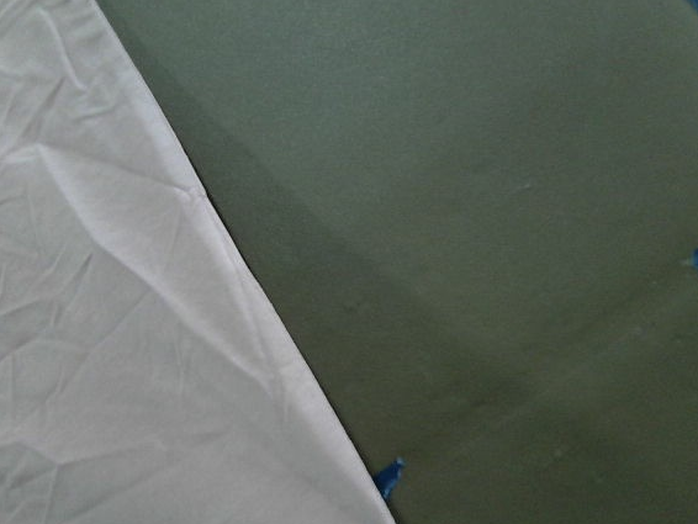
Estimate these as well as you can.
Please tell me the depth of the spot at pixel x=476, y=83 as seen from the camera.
20.4 centimetres
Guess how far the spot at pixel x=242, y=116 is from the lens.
21.7 centimetres
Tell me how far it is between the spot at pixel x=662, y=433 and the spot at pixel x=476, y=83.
13.4 centimetres
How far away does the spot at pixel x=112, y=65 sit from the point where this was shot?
22.8 centimetres
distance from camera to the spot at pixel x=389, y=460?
19.7 centimetres
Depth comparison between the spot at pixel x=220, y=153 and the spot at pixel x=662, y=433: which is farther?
The spot at pixel x=220, y=153
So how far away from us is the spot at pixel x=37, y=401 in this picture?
21.9 centimetres
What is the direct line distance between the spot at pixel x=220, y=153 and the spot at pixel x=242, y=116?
1.6 centimetres
